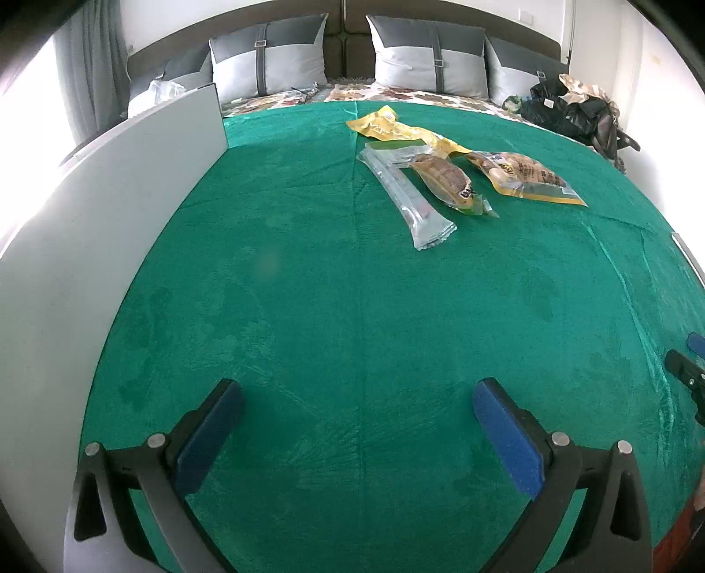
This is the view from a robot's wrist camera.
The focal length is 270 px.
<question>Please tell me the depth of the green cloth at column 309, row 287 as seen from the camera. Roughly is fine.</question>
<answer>The green cloth at column 309, row 287 sits 15 centimetres from the camera.</answer>
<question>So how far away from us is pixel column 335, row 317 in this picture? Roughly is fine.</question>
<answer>Pixel column 335, row 317 appears at a camera distance of 14 centimetres.</answer>
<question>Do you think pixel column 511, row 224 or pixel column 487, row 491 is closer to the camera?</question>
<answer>Pixel column 511, row 224 and pixel column 487, row 491 differ in depth, and the closer of them is pixel column 487, row 491.</answer>
